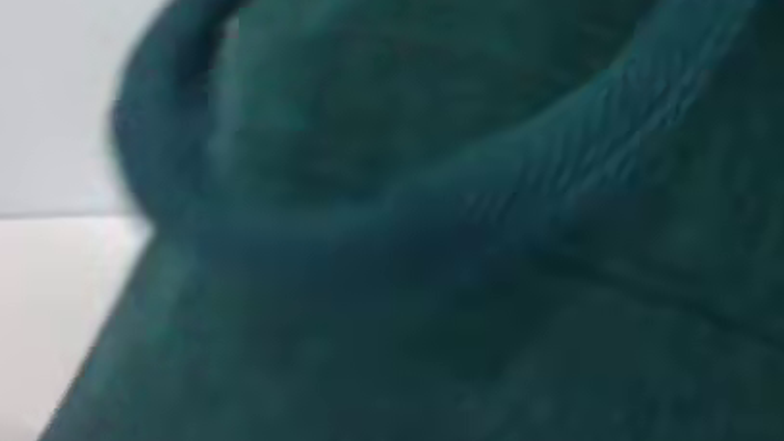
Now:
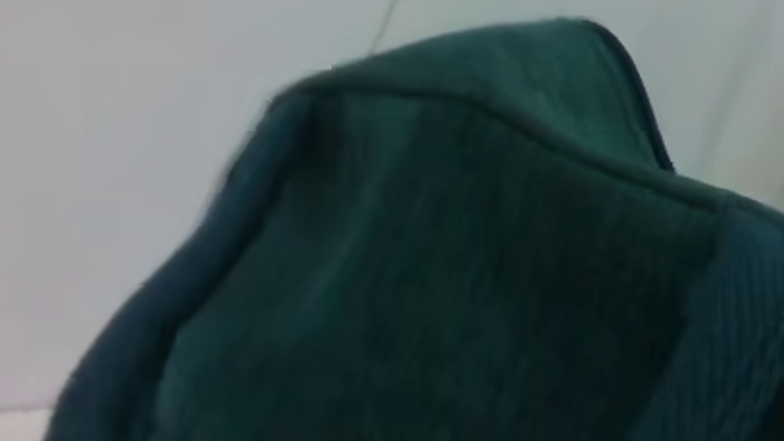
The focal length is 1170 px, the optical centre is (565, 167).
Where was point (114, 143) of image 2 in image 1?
out of view
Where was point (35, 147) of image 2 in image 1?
out of view
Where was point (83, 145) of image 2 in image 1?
out of view
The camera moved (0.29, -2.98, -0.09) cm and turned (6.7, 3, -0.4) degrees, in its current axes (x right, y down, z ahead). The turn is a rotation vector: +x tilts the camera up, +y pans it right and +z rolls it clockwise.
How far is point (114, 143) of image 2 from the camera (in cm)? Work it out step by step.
In image 1: out of view, so can't triangulate
Estimated depth: about 47.5 cm
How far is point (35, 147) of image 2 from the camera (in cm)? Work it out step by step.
In image 1: out of view, so can't triangulate
Estimated depth: about 44.2 cm
